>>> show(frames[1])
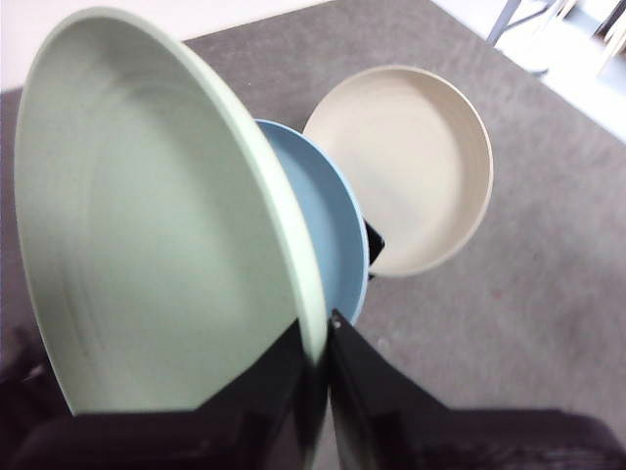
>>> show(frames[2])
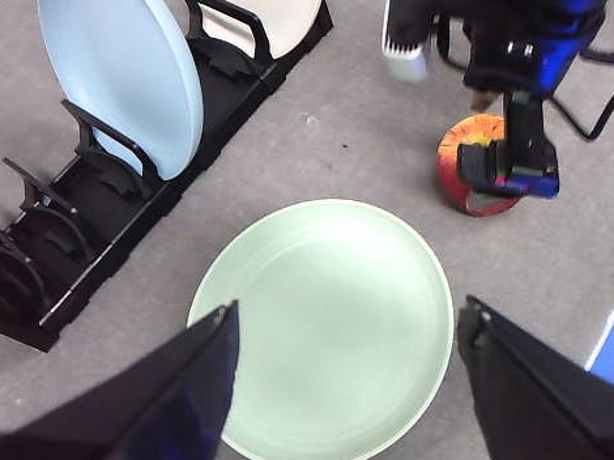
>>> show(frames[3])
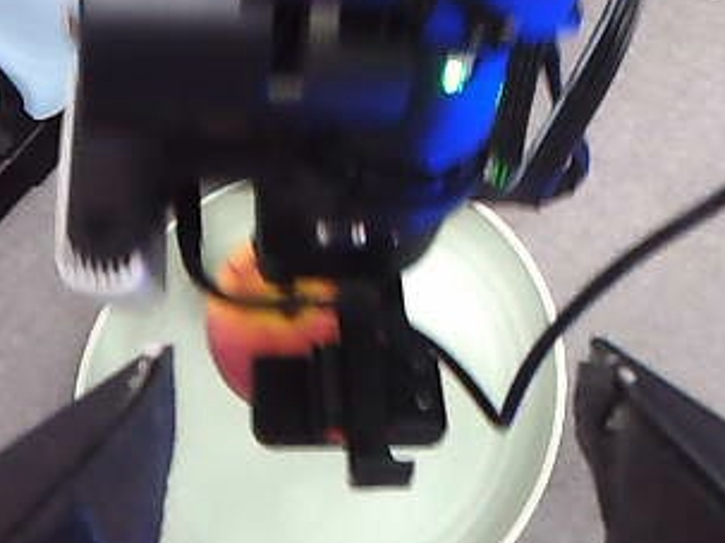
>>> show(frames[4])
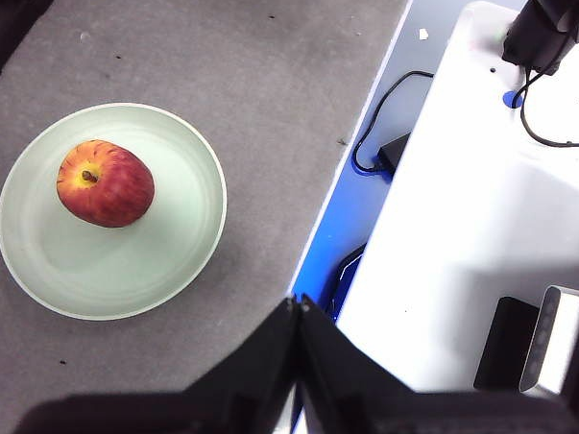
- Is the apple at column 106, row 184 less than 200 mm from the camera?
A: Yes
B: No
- B
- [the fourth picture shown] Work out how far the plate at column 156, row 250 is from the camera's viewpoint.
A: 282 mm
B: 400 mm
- B
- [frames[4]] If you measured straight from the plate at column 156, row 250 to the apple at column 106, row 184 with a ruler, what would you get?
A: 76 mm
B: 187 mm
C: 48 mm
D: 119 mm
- A
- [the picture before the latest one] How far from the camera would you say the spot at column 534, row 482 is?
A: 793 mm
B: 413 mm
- B
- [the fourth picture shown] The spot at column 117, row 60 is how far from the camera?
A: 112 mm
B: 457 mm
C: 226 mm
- B
